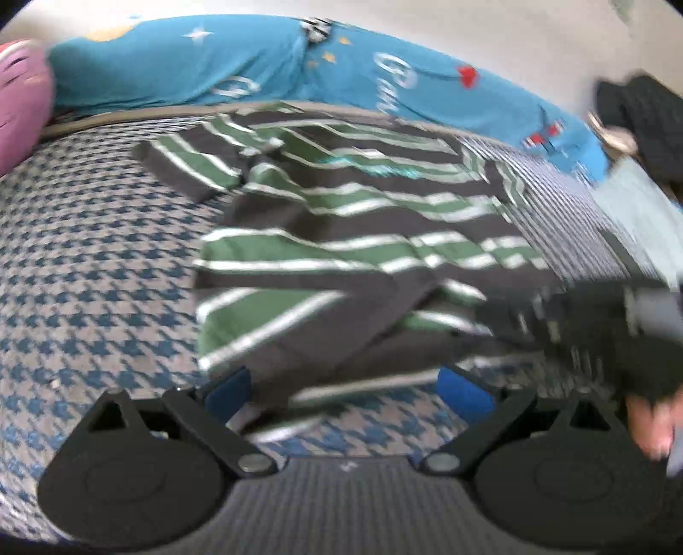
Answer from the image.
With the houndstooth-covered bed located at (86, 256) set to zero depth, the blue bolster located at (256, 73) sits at 22 centimetres.
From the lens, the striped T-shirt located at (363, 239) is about 28 centimetres away.
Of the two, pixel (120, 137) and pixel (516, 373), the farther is pixel (120, 137).
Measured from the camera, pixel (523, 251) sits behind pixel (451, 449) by 26 centimetres.
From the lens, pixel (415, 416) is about 19 centimetres away.
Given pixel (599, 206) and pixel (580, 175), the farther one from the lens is pixel (580, 175).
